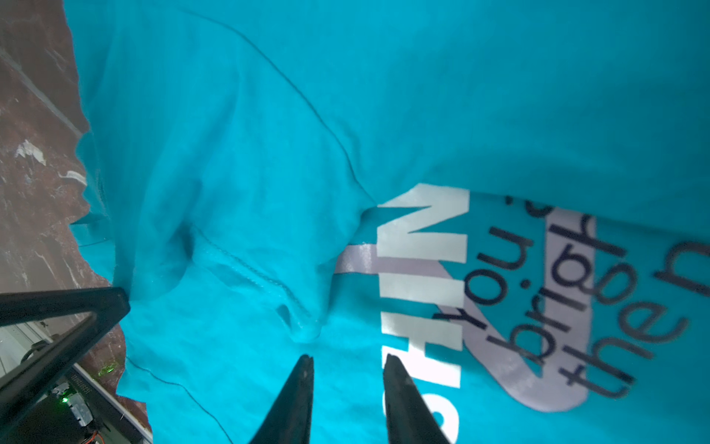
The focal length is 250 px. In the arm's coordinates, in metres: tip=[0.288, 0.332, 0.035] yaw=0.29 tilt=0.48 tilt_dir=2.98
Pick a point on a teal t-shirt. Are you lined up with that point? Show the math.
Teal t-shirt: pixel (272, 114)
Where the gripper would land: (363, 331)
Gap right in the image ≈ -0.037 m
Gap up in the image ≈ 0.086 m
Image right, in the arm's axes = (cos(yaw), sin(yaw)) = (cos(0.29), sin(0.29)) = (0.958, 0.286)
Image up, in the arm's axes = (-sin(yaw), cos(yaw)) = (-0.286, 0.958)
Move = gap right × image right + gap up × image up = -0.037 × (0.958, 0.286) + 0.086 × (-0.286, 0.958) = (-0.060, 0.072) m
New position = tip + move = (0.288, 0.332) + (-0.060, 0.072) = (0.228, 0.404) m
Length of the move = √((-0.060)² + 0.072²) = 0.094 m
Lined up (within 0.02 m)? 0.094 ≥ 0.02, so no
